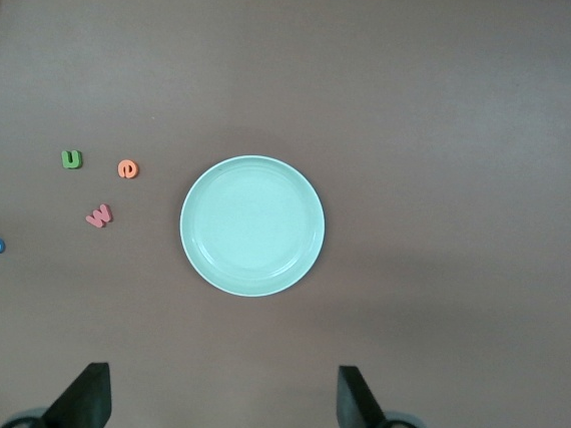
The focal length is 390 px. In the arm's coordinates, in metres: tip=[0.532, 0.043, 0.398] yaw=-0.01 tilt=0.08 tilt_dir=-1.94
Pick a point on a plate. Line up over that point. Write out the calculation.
Plate: at (251, 224)
Where the gripper would land: (250, 221)
Error right in the image ≈ 0.002 m
Error up in the image ≈ -0.004 m
Image right, in the arm's axes = (cos(yaw), sin(yaw)) = (cos(-0.01), sin(-0.01)) = (1.000, -0.010)
Image up, in the arm's axes = (-sin(yaw), cos(yaw)) = (0.010, 1.000)
Move = error right * image right + error up * image up = 0.002 * (1.000, -0.010) + (-0.004) * (0.010, 1.000) = (0.002, -0.004) m
Goal = tip + move = (0.532, 0.043) + (0.002, -0.004) = (0.534, 0.039) m
Length of the move = sqrt(0.002^2 + (-0.004)^2) = 0.004 m
Lined up before moving (within 0.02 m)? 0.004 < 0.02, so yes
